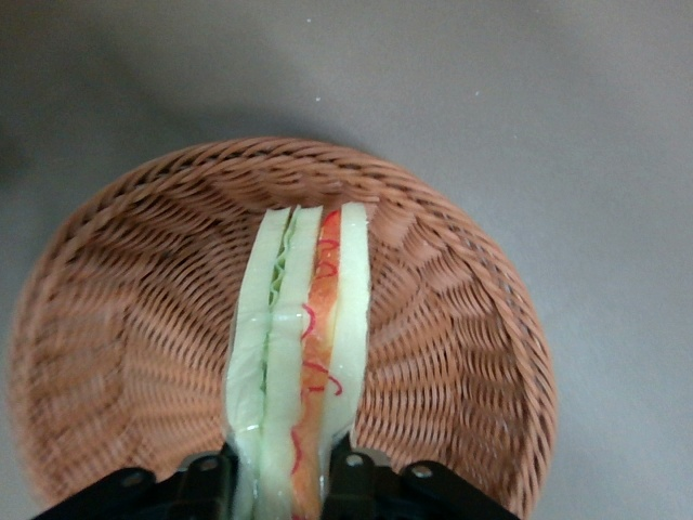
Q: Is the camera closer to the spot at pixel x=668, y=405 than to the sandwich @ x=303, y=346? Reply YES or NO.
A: NO
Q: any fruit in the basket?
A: No, there's no fruit in the basket.
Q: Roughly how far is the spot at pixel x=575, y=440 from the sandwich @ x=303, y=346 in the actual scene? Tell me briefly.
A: Looks like 23.2 cm.
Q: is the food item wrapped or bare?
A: wrapped in clear plastic
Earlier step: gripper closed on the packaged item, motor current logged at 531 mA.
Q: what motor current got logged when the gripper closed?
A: The logged motor current was 531 mA.
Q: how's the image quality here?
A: a bit soft and grainy, dim lighting
